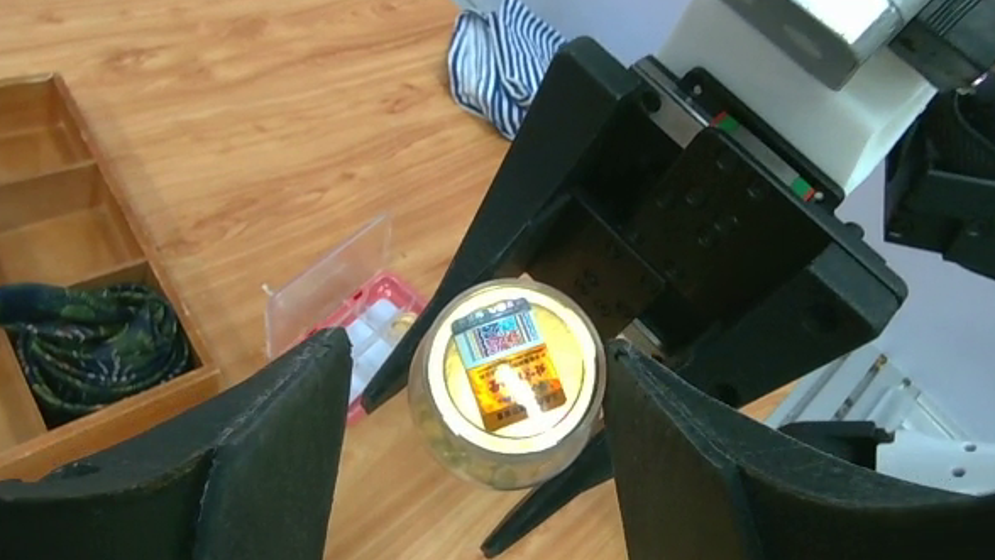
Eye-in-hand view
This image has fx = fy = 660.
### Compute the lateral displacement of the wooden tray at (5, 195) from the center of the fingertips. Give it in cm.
About 29.5 centimeters to the left, I think.

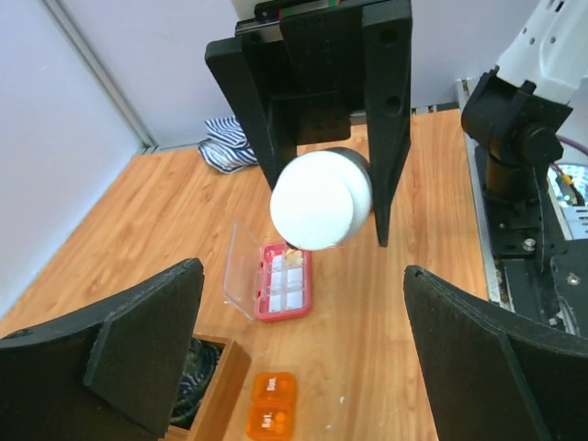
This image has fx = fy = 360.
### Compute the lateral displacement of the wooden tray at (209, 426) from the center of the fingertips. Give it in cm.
About 8.1 centimeters to the left, I think.

